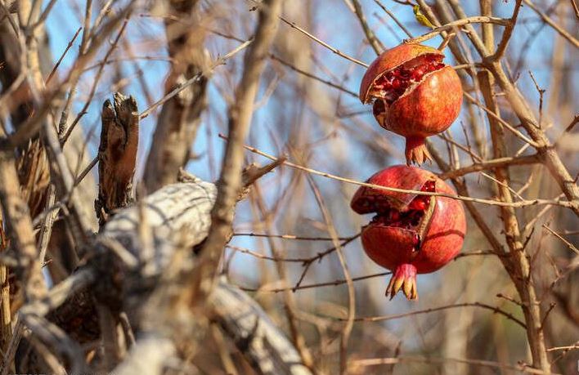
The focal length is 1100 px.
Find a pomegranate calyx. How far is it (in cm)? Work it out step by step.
Position in the image: (403, 282)
Opposite edges: (391, 299), (410, 264)
Size in the image = sqrt((410 - 391)^2 + (299 - 264)^2) = 40 px
Real size: about 2.7 cm
Depth = focal length * real size / size in the image = 1100 * 2.7 / 40 = 74.2 cm
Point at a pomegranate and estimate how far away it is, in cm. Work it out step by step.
Position in the image: (410, 225)
Opposite edges: (398, 165), (416, 297)
Size in the image = sqrt((416 - 398)^2 + (297 - 165)^2) = 133 px
Real size: about 9.1 cm
Depth = focal length * real size / size in the image = 1100 * 9.1 / 133 = 75.3 cm
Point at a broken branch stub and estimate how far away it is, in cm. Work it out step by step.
Position in the image: (116, 154)
Opposite edges: (101, 225), (123, 95)
Size in the image = sqrt((123 - 101)^2 + (225 - 95)^2) = 132 px
Real size: about 9.5 cm
Depth = focal length * real size / size in the image = 1100 * 9.5 / 132 = 79.2 cm
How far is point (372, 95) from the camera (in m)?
0.74
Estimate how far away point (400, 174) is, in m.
0.75
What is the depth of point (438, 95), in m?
0.71
